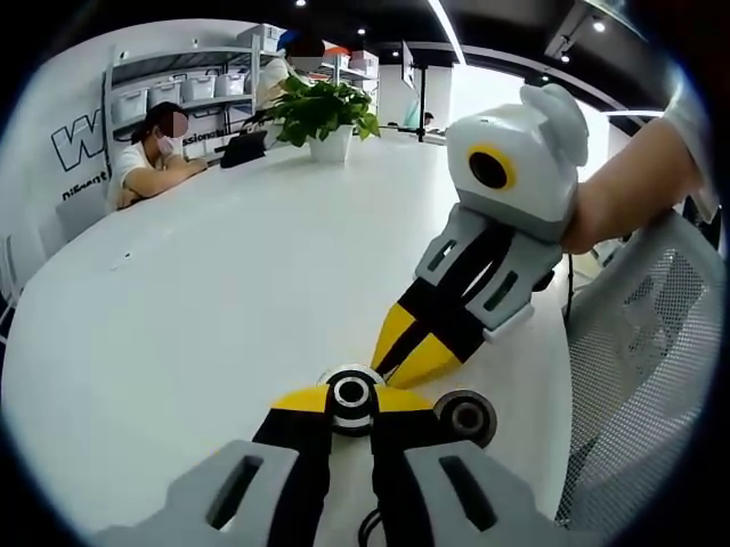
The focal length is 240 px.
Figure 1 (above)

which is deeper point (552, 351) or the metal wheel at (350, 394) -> point (552, 351)
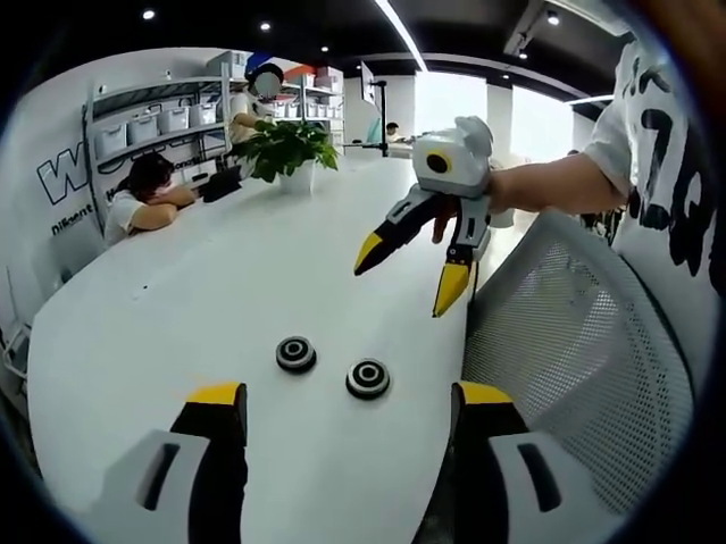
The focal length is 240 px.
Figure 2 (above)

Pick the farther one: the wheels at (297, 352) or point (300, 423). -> wheels at (297, 352)
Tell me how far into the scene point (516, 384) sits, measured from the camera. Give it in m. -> 0.192
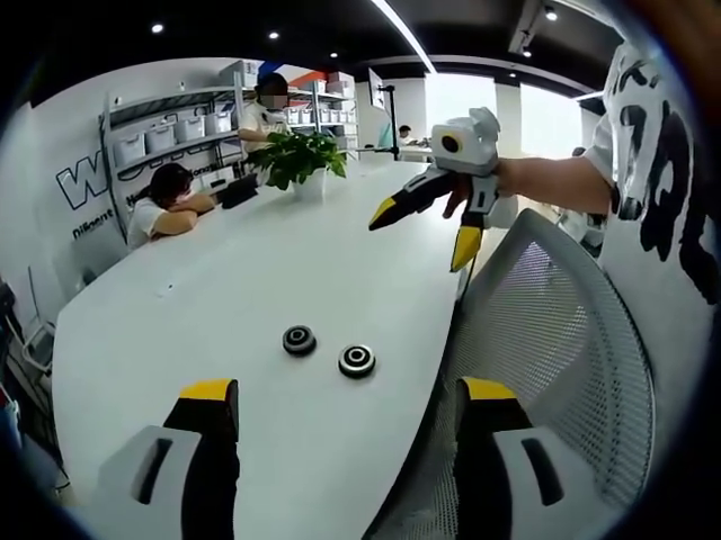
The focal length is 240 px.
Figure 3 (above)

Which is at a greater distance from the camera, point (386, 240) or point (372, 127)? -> point (372, 127)
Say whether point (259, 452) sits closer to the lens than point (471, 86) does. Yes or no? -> Yes
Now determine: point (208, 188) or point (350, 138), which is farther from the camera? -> point (350, 138)
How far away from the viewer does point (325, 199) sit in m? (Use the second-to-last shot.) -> 0.772
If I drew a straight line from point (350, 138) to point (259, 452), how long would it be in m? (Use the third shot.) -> 4.807
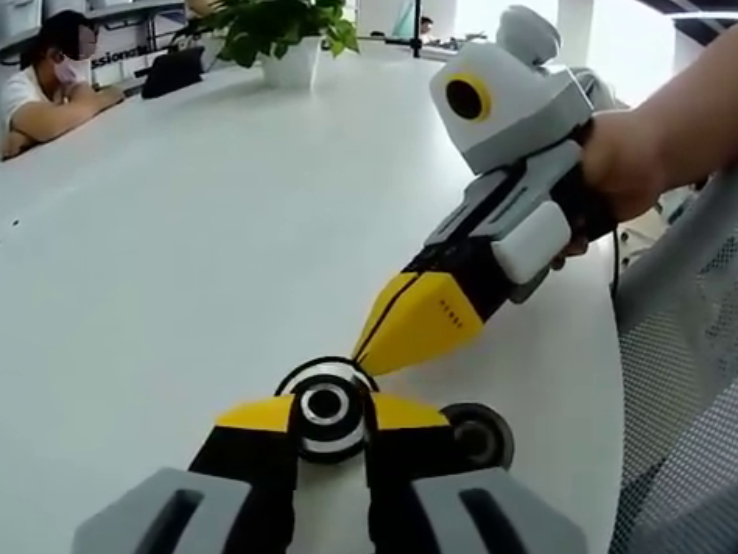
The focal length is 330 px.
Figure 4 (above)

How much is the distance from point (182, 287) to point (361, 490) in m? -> 0.162
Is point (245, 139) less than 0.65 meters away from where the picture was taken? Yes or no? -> Yes
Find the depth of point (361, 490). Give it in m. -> 0.117
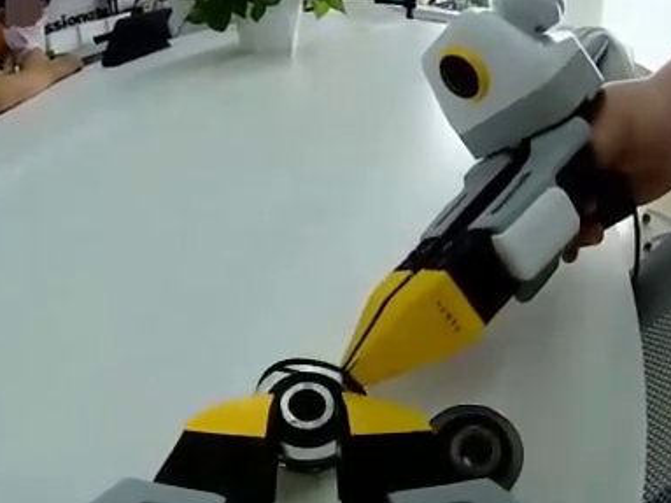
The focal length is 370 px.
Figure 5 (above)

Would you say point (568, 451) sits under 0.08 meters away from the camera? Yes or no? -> No
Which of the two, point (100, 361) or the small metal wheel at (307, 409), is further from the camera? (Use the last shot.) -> point (100, 361)
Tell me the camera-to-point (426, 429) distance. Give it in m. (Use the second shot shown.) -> 0.187
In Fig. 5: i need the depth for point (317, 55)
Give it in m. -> 0.671
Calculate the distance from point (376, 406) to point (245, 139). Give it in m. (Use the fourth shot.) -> 0.406
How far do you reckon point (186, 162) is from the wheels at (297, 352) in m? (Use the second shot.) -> 3.041
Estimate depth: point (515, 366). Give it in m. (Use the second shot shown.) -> 0.208
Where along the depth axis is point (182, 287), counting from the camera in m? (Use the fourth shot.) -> 0.191
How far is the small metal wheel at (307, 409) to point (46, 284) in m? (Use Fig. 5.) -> 0.187
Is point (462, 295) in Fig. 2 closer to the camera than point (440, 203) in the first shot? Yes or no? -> Yes
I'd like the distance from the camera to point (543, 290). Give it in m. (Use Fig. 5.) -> 0.199
